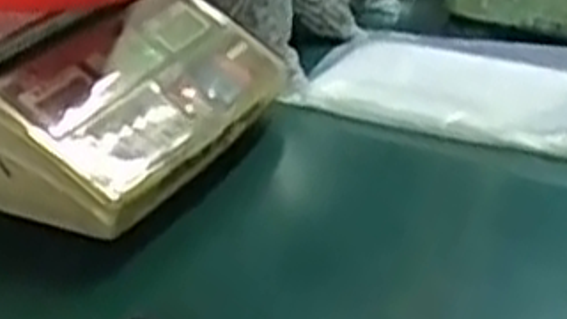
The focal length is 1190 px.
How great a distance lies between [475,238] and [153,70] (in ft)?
0.750

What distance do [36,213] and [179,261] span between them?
3.34 inches

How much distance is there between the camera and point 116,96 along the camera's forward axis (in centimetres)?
69.6

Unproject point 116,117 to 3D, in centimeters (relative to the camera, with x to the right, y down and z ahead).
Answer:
(-9.7, -2.4, 68.7)

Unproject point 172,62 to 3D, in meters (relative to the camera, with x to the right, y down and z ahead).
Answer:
(-0.073, -0.063, 0.779)

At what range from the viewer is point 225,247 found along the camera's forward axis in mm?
669

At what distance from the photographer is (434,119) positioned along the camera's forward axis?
85.0cm

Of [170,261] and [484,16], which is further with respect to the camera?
[484,16]

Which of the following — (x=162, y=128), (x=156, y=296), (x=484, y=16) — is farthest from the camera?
(x=484, y=16)

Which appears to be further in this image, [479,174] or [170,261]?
[479,174]

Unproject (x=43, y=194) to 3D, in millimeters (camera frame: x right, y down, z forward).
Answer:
(-133, 19, 653)

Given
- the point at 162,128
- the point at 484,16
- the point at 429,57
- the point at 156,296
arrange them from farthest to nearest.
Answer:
the point at 484,16, the point at 429,57, the point at 162,128, the point at 156,296

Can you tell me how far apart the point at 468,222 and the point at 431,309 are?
0.385 ft

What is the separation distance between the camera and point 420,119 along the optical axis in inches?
33.58

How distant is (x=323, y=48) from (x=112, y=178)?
395 millimetres

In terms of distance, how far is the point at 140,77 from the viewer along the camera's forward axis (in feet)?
2.498

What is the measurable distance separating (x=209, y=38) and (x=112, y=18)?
0.071 m

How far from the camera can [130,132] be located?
694 mm

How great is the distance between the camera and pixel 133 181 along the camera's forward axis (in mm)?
664

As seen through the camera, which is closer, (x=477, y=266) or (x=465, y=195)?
(x=477, y=266)

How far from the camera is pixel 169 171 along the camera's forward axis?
0.691 metres

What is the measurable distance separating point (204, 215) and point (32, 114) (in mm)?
113

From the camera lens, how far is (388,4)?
1.102 metres
